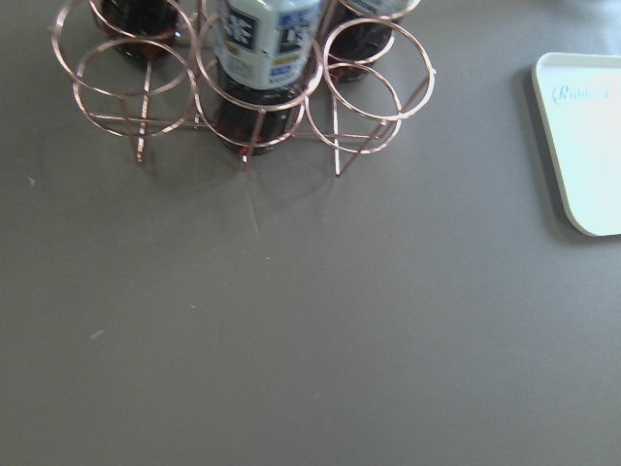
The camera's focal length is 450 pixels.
The depth of the spot at (295, 242) is forty-one centimetres.
The z-distance from the camera to the spot at (405, 385) is thirty-nine centimetres.
Given the spot at (347, 174) and the spot at (244, 404), the farther one from the lens is the spot at (347, 174).
The z-distance from the camera to the spot at (293, 377) is thirty-seven centimetres.
The distance from the camera to the spot at (278, 275) is thirty-nine centimetres.
The distance between the camera and the spot at (417, 354) comes out to forty centimetres.
